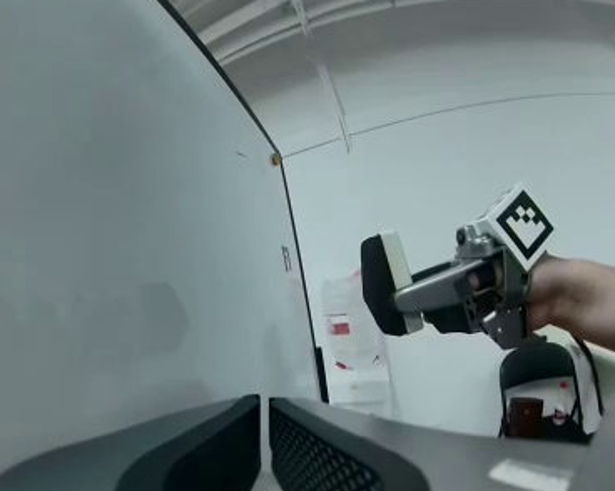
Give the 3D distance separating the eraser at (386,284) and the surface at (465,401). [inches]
It's about 59.2 inches.
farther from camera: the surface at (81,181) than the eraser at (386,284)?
Nope
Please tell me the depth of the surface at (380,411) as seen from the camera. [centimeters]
It's about 107.5 centimeters away.
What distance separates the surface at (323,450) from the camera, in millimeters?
66 millimeters.
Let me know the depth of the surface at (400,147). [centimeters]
147.2 centimeters, roughly.
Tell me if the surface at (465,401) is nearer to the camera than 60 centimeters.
Nope
